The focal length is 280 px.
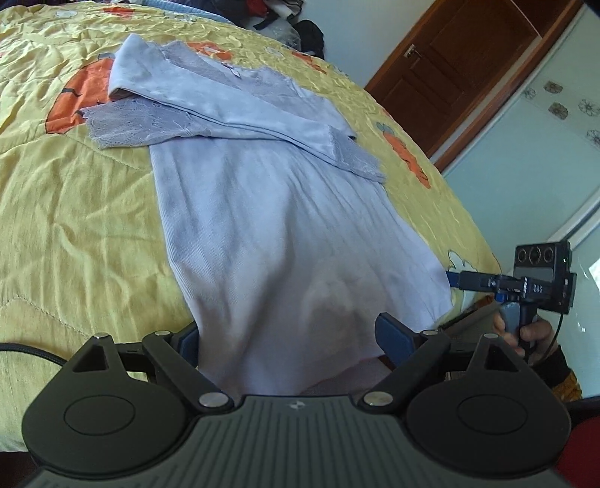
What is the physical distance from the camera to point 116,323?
122 mm

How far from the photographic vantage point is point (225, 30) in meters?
0.578

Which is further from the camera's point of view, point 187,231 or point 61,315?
point 187,231

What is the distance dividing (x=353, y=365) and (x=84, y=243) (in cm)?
19.6

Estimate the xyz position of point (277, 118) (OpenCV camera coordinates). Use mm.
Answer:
(-24, -170, 333)

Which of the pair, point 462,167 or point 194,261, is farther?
point 462,167

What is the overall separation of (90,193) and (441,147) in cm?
277.1

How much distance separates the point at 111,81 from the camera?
198 mm

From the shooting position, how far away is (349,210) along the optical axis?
291 millimetres

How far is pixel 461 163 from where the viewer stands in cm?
123.6

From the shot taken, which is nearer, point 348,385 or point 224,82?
point 348,385

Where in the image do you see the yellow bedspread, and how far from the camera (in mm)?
[75,226], 134 mm

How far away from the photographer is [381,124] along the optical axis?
63.2cm

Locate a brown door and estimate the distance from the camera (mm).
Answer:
(449, 74), 1787 mm

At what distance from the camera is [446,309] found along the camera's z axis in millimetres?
283

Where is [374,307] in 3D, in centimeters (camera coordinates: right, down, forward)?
(6.4, 4.7, 22.2)

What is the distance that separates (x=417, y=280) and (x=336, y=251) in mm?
114

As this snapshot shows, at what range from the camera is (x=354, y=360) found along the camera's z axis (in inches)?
7.39

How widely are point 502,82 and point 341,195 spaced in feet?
8.817
